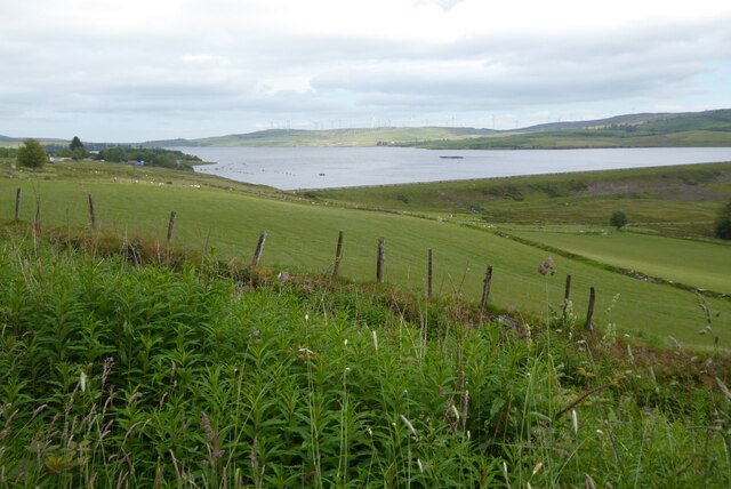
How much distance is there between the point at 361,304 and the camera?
52.2 ft

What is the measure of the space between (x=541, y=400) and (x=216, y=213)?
116ft

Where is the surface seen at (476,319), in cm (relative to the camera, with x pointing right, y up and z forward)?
(383, -257, 2039)

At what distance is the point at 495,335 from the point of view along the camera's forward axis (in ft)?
16.8

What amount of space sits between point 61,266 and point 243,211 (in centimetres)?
3284

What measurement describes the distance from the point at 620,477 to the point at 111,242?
20.6 m

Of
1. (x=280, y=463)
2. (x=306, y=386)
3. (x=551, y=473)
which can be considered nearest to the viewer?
(x=551, y=473)

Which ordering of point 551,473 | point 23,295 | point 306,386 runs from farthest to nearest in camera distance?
point 23,295 → point 306,386 → point 551,473

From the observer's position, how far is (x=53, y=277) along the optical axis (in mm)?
6258

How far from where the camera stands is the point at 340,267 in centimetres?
2620

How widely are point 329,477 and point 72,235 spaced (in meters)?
21.3

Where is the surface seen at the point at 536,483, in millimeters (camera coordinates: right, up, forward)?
(1019, -1428, 3539)

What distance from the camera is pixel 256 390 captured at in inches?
176

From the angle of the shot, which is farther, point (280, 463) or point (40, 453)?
point (280, 463)

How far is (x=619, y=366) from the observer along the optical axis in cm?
1603

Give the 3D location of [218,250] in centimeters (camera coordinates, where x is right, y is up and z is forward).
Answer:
(-567, -24, 2292)

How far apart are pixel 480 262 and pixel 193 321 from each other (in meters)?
31.9

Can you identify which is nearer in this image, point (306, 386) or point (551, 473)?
point (551, 473)

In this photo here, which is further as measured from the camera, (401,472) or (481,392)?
(481,392)

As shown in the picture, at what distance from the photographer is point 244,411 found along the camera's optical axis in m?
4.34

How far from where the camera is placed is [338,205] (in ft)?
227

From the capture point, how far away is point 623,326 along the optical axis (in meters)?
24.7

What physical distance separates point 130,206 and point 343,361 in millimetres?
35489
